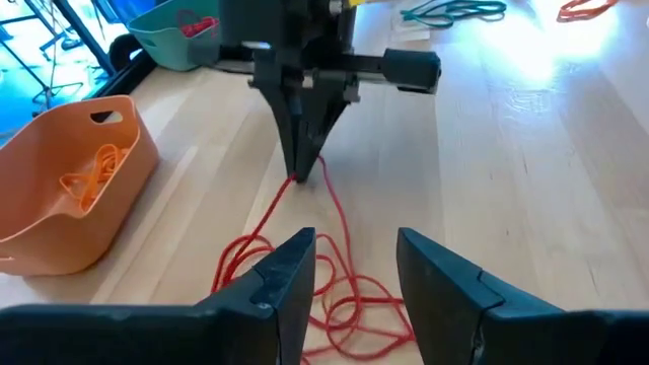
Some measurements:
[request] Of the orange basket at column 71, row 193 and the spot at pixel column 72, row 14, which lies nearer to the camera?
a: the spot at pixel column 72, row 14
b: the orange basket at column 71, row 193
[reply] b: the orange basket at column 71, row 193
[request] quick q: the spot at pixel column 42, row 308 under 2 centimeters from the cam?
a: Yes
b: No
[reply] b: No
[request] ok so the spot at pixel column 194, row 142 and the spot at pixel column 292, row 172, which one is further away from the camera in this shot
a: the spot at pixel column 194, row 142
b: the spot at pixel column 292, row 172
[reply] a: the spot at pixel column 194, row 142
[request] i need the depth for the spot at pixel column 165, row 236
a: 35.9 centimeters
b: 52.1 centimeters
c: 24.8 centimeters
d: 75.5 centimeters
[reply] c: 24.8 centimeters
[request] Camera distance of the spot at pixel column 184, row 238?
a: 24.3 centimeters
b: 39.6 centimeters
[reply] a: 24.3 centimeters
